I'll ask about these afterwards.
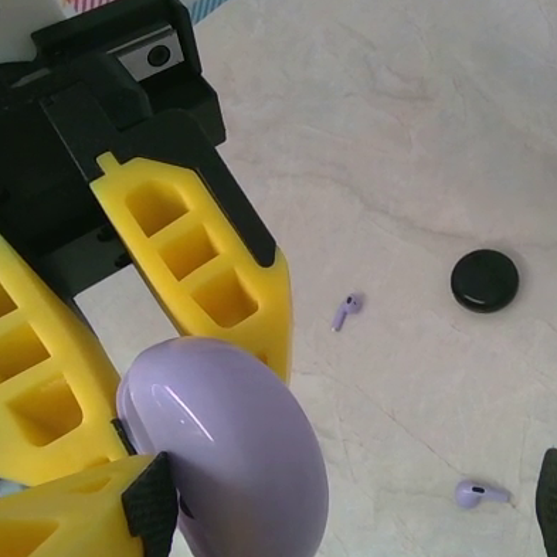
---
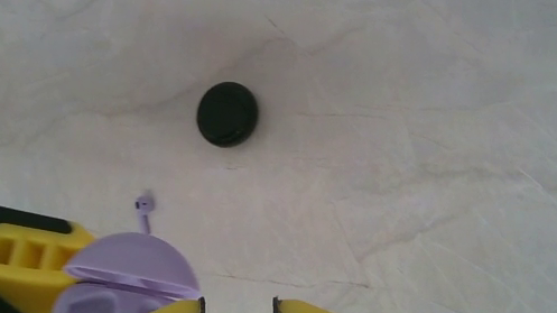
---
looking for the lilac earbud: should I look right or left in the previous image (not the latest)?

right

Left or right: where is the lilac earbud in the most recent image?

left

